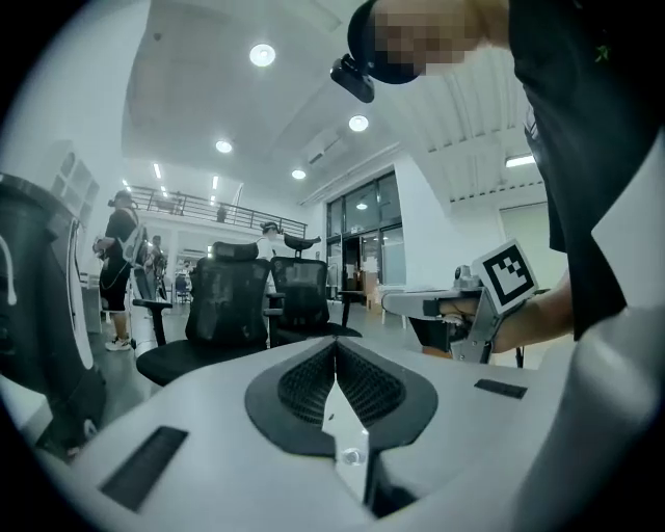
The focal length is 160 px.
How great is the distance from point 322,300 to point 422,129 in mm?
2298

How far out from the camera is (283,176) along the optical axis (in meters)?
5.960

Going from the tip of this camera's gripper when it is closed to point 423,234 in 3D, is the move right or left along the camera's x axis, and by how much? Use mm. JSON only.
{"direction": "right", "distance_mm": 2336}

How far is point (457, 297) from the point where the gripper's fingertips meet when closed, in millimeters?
138

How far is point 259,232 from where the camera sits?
5.594 meters

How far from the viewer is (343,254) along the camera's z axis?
6.156 meters

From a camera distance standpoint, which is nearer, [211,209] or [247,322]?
[247,322]

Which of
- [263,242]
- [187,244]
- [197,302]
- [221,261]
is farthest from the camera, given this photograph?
[187,244]

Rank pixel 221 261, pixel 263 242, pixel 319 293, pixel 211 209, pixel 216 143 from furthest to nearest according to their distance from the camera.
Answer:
1. pixel 211 209
2. pixel 216 143
3. pixel 263 242
4. pixel 319 293
5. pixel 221 261

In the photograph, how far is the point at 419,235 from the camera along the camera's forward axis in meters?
3.844

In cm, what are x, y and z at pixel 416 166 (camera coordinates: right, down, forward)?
(239.5, -287.4, 384.8)

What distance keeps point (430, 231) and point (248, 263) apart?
4.132m

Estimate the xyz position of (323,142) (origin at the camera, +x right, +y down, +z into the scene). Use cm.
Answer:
(-33.7, -402.2, 440.4)

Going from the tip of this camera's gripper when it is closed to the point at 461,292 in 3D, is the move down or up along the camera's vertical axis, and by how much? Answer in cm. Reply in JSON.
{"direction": "up", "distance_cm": 2.2}

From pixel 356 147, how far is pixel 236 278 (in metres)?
5.810

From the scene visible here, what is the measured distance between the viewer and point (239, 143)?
402.5cm

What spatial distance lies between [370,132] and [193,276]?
5.697 meters

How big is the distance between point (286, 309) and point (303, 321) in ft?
0.639

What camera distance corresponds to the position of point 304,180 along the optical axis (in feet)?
20.762

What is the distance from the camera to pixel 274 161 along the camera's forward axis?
5143 mm

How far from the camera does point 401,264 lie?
4.546 m

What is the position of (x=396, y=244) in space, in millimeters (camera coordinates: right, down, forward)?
(1952, -639, 4707)

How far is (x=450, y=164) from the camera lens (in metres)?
1.947

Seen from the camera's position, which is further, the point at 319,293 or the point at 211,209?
the point at 211,209

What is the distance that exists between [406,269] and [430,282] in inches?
28.15

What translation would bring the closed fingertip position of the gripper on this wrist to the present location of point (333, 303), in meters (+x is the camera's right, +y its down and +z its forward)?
(-0.043, 1.429, 5.770)
